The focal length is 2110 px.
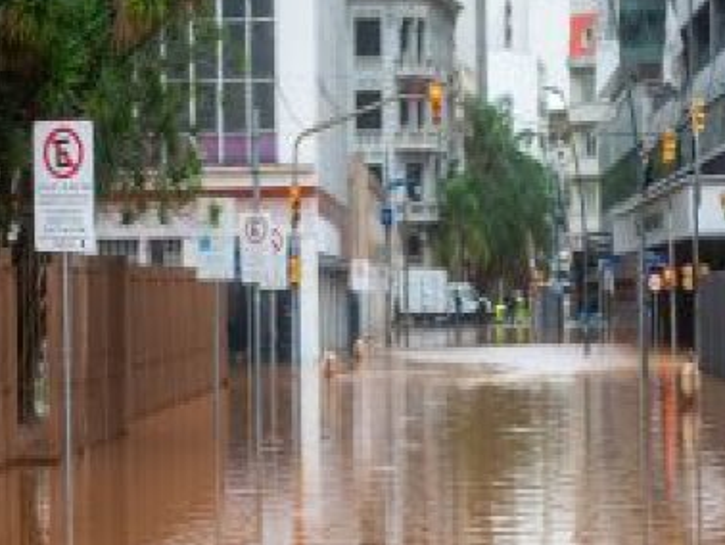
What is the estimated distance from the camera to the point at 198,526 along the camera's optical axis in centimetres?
1816

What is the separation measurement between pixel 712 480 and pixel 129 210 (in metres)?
19.2

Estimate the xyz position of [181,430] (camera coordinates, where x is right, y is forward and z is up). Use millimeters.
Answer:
(-2710, 31708, -2368)

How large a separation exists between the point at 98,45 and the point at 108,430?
6.04m

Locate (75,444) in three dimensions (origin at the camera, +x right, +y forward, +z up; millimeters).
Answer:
(-3612, 26775, -2165)

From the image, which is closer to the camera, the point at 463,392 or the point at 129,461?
the point at 129,461

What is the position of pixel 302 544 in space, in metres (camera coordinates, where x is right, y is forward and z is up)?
(-0.48, 16.76, -2.15)

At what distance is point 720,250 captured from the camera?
68570mm

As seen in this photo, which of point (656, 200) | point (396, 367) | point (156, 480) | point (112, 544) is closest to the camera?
point (112, 544)

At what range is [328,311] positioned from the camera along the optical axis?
72483 millimetres

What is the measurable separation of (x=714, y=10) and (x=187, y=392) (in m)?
28.8

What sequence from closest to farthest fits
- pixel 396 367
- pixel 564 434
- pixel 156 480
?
1. pixel 156 480
2. pixel 564 434
3. pixel 396 367

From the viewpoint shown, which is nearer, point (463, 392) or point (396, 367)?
point (463, 392)

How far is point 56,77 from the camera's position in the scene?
23413 millimetres

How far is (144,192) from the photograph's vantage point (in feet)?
122

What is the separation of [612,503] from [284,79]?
45617 millimetres

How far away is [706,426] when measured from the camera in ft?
102

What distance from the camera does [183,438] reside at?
29.9 metres

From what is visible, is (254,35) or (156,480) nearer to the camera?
(156,480)

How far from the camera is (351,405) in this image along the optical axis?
38.4 metres

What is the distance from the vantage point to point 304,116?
64.3 meters

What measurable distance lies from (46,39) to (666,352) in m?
51.1

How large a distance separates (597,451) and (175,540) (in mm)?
9922
